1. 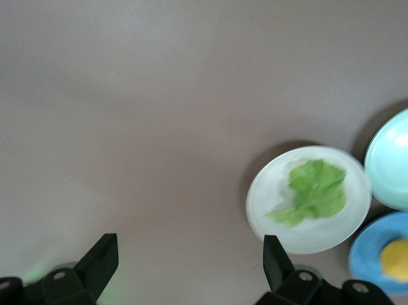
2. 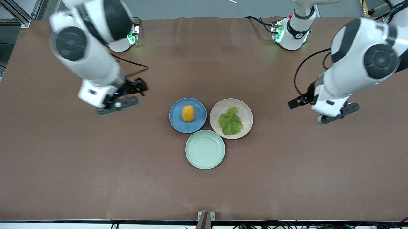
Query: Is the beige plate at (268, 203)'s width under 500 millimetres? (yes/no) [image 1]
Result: yes
